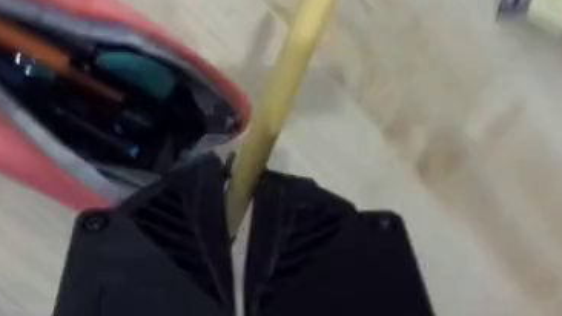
**does the yellow-orange pen at column 292, row 59 sit closer to the lens than the spot at column 499, row 43 does**
yes

**Can you estimate how far the yellow-orange pen at column 292, row 59 is from the spot at column 157, row 68?**
The distance from the spot at column 157, row 68 to the yellow-orange pen at column 292, row 59 is 119mm.

**i need the depth for the spot at column 548, row 246**
The camera's distance to the spot at column 548, row 246 comes out to 429mm.

**If I'm looking through this camera, how far away is the spot at column 536, row 201?**
The scene depth at the spot at column 536, row 201 is 419mm.

**Need depth of the spot at column 157, row 68 from the camera.**
Along the camera's viewing axis, the spot at column 157, row 68 is 283mm out.

**Calculate the distance from the spot at column 499, row 43 to the spot at column 120, row 57.**
The spot at column 499, row 43 and the spot at column 120, row 57 sit about 256mm from each other.

